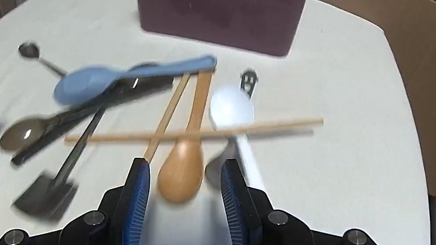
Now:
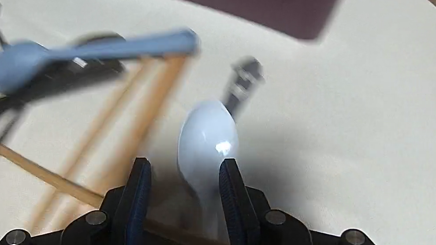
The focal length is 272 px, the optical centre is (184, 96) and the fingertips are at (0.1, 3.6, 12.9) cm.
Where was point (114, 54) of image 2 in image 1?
[166, 73]
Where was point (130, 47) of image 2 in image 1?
[175, 68]
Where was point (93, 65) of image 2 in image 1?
[149, 81]
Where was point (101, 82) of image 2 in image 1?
[155, 92]
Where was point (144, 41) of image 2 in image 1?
[184, 64]
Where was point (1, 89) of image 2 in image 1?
[77, 101]
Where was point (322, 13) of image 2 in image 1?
[288, 39]
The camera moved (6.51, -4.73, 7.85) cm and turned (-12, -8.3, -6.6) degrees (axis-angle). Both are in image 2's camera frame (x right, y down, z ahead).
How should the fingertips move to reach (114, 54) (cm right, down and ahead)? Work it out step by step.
Match in image 1: (166, 73)
Lens distortion: small
Corrected for the turn = (166, 73) rotated by (12, 8.3, 6.6) degrees = (212, 14)
Shift in x = 212 - 114 = 98 px
Pixels from centre = 212 - 184 = 28 px
Depth = (focal length · move right - pixels from centre · move ahead) / shift = (272 · 6.51 - 28 · 7.85) / 98 = (1770.72 - 219.8) / 98 = 1550.92 / 98 = 15.8 cm
Right of the camera = (x - centre x) · depth / focal length = (114 - 184) · 15.8 / 272 = -4.1 cm
Down from the camera = (y - centre y) · depth / focal length = (54 - 96) · 15.8 / 272 = -2.4 cm
Offset = (right, down, depth) - fingertips = (-4.1, -2.4, 15.8) - (0.1, 3.6, 12.9) = (-4.2, -6.0, 2.9) cm
If I closed now, would that point be between the fingertips? no
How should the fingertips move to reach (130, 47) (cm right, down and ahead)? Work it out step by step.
Match in image 1: (175, 68)
Lens distortion: small
Corrected for the turn = (175, 68) rotated by (12, 8.3, 6.6) degrees = (222, 9)
Shift in x = 222 - 130 = 92 px
Pixels from centre = 222 - 184 = 38 px
Depth = (focal length · move right - pixels from centre · move ahead) / shift = (272 · 6.51 - 38 · 7.85) / 92 = (1770.72 - 298.3) / 92 = 1472.42 / 92 = 16.0 cm
Right of the camera ≈ -3.3 cm
Down from the camera ≈ -3.0 cm
Offset = (right, down, depth) - fingertips = (-3.3, -3.0, 16.0) - (0.1, 3.6, 12.9) = (-3.4, -6.6, 3.1) cm
If I closed now, would that point be between the fingertips? no
